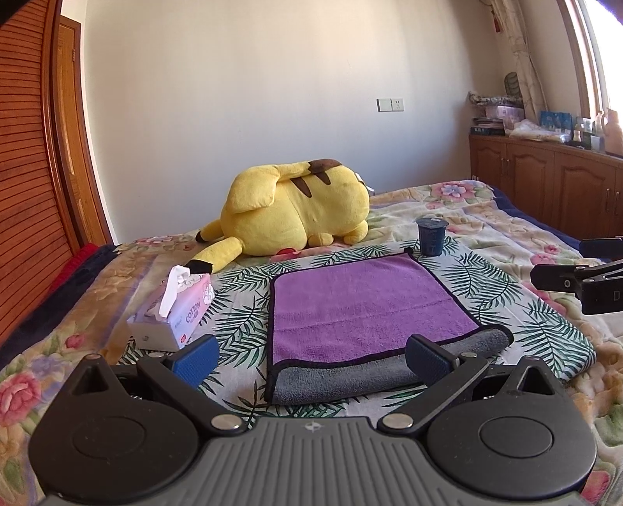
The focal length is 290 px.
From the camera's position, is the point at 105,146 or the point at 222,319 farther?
the point at 105,146

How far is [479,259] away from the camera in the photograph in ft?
1.73

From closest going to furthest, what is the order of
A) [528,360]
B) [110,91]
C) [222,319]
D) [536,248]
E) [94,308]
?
[528,360]
[222,319]
[94,308]
[536,248]
[110,91]

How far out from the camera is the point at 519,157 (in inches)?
49.06

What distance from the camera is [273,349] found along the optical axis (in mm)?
370

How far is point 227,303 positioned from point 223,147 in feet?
4.50

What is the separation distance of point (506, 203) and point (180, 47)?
1.91 m

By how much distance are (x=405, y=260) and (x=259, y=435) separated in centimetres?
53.5

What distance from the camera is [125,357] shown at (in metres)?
0.37

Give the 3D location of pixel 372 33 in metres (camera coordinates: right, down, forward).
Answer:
(0.358, -1.466, 1.324)

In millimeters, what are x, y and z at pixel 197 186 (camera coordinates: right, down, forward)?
(-720, -510, 1631)

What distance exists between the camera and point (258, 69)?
1.38 m

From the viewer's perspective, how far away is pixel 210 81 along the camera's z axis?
53.61 inches

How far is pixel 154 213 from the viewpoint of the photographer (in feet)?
5.42

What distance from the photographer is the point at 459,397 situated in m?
0.07

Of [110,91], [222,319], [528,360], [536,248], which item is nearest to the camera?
[528,360]

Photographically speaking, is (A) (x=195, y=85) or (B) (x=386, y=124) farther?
(B) (x=386, y=124)

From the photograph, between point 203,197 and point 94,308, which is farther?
point 203,197

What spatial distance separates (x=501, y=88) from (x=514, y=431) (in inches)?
94.55

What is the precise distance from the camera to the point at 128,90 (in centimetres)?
127.4

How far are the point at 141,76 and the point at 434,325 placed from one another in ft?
6.52

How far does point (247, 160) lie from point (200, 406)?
1.73m

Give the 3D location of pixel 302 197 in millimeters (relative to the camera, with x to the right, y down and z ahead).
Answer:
(-31, -181, 712)
